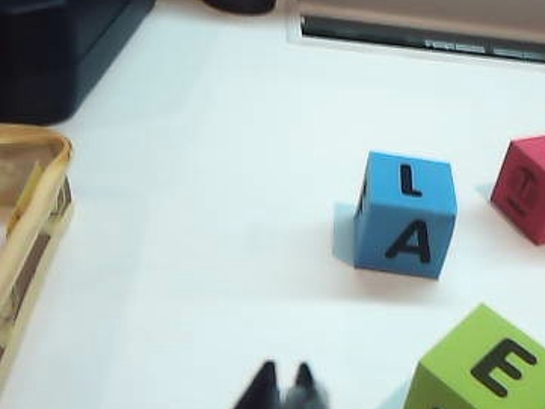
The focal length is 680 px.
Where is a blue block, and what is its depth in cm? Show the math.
Pixel: (406, 204)
Edges: (397, 272), (414, 159)
Size in the image = √((414 - 397)² + (272 - 159)²) = 114 px
Actual size ≈ 6.7 cm
Distance = focal length · actual size / size in the image = 680 · 6.7 / 114 = 40.0 cm
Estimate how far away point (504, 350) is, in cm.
29.6
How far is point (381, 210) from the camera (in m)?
0.374
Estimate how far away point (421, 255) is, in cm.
39.0
